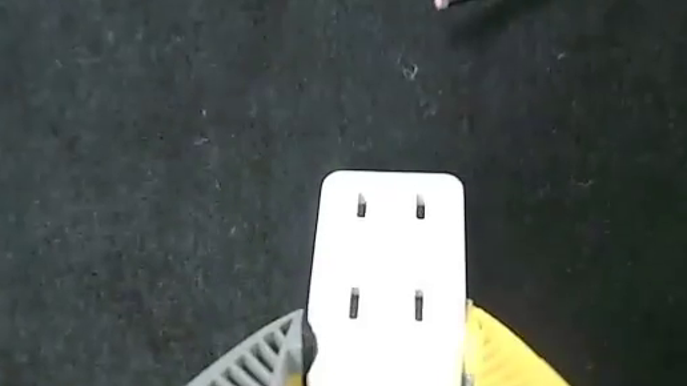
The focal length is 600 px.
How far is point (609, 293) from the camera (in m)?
0.204
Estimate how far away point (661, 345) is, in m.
0.203
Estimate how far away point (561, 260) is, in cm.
20.4
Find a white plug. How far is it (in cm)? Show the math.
Position in the image: (389, 277)
Opposite edges: (307, 314), (463, 318)
Apparent size = √((463 − 307)² + (318 − 314)²) = 156 px
Physical size ≈ 3.3 cm
Distance from the camera = focal length × physical size / apparent size = 600 × 3.3 / 156 = 12.7 cm
